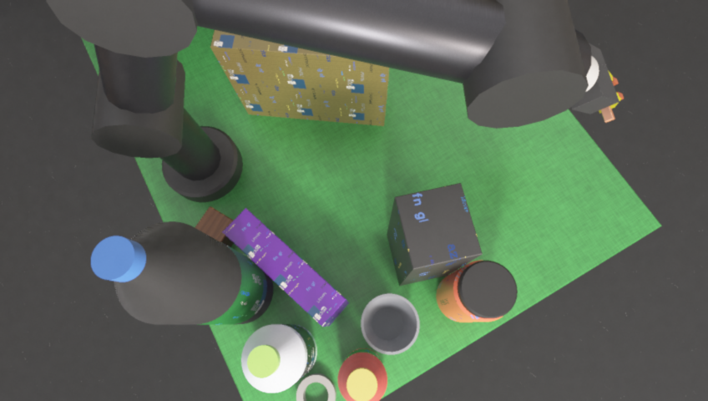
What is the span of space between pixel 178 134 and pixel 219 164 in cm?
16.4

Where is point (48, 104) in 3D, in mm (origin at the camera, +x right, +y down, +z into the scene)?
(-1143, -358, 1594)

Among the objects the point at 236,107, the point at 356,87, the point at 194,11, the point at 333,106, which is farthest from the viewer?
the point at 236,107

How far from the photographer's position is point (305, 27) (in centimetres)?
28.2

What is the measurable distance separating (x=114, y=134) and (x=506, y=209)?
49.9 centimetres

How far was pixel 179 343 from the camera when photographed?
1340 millimetres

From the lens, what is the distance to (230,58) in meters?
0.522

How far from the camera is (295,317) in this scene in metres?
0.577

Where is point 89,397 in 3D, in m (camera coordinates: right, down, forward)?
(-0.810, 0.602, 1.304)

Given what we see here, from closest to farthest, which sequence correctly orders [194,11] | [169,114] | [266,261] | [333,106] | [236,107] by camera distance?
[194,11], [169,114], [266,261], [333,106], [236,107]

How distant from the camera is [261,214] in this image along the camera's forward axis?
61.9 centimetres

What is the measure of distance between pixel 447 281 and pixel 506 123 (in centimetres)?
23.4

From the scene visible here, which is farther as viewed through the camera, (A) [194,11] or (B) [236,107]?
(B) [236,107]

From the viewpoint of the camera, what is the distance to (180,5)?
26.2 centimetres

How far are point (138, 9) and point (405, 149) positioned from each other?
0.434 meters

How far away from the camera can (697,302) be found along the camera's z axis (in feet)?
4.354

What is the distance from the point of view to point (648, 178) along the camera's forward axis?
4.735ft

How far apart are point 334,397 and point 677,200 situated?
143.8 cm

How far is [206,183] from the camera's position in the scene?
598 mm

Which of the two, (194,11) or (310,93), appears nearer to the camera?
(194,11)

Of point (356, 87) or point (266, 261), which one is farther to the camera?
point (356, 87)

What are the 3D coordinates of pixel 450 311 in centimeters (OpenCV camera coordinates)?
(11.6, 13.3, 51.2)

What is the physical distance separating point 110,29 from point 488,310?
40.1 centimetres
